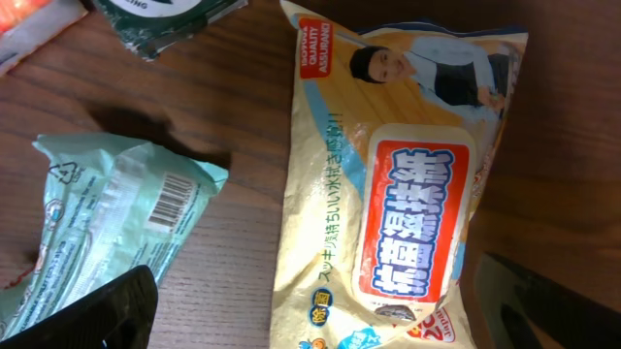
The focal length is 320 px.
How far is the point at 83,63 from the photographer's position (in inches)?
6.09

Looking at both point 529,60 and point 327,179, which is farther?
point 529,60

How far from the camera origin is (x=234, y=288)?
0.187 metres

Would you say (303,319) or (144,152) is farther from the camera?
(303,319)

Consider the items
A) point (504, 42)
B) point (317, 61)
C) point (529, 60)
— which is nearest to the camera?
point (317, 61)

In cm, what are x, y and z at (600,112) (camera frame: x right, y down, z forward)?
(21.2, -4.4, 22.6)

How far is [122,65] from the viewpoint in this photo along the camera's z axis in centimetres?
15.8

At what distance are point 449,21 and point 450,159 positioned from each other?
0.333 feet

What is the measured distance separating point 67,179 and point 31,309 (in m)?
0.056

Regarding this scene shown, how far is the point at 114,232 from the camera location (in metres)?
0.136

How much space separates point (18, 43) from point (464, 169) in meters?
0.203

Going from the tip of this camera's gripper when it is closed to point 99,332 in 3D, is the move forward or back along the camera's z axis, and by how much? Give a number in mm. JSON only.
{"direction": "back", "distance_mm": 27}

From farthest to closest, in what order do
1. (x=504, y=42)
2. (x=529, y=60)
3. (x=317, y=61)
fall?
(x=529, y=60) → (x=504, y=42) → (x=317, y=61)

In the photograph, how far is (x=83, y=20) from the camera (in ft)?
0.500

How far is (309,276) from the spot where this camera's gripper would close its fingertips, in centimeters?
8.0

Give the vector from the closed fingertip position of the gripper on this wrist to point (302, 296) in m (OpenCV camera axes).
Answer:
(-0.003, 0.033, 0.079)

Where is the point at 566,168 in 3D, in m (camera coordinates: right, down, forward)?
(0.188, -0.004, 0.226)

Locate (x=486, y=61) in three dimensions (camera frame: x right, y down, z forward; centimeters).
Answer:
(9.1, -5.7, 15.9)

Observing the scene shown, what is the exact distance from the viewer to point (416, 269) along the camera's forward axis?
0.159 meters

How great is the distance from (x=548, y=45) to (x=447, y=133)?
0.444 ft

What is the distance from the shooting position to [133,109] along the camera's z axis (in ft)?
0.532

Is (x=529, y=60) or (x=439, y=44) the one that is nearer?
(x=439, y=44)

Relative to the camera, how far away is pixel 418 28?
160mm

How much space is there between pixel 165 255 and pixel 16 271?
8.0 centimetres

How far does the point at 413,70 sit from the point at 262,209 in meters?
0.109

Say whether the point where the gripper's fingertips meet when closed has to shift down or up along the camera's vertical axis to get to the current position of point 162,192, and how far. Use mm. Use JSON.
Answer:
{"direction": "up", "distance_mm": 26}

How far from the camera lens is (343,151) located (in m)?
0.147
